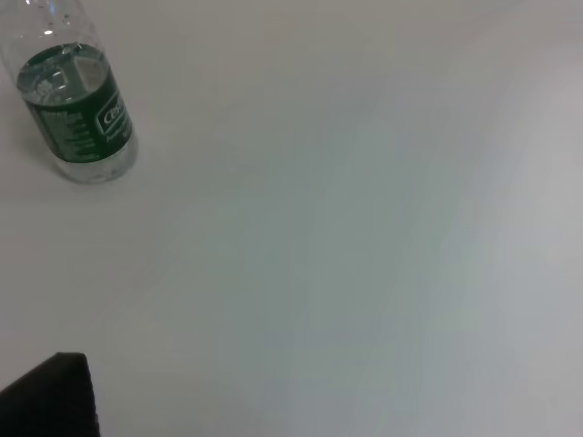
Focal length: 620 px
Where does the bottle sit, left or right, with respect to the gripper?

Left.

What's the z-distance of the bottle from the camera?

39.4 centimetres.

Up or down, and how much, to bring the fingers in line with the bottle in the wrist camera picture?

Up 0.3 centimetres.

